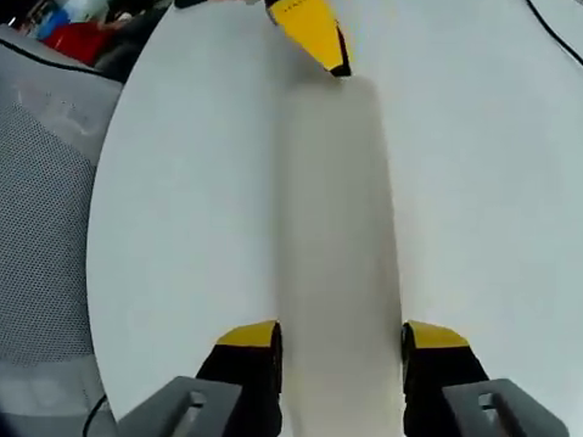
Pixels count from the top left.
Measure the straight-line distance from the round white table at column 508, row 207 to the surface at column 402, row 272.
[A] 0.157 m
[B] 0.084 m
B

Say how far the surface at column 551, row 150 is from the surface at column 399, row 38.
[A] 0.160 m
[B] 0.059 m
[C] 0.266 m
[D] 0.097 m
A

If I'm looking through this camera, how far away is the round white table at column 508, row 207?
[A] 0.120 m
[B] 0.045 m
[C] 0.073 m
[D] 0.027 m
A

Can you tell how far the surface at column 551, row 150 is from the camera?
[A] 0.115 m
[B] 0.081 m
A

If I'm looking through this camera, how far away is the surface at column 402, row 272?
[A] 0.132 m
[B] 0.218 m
A

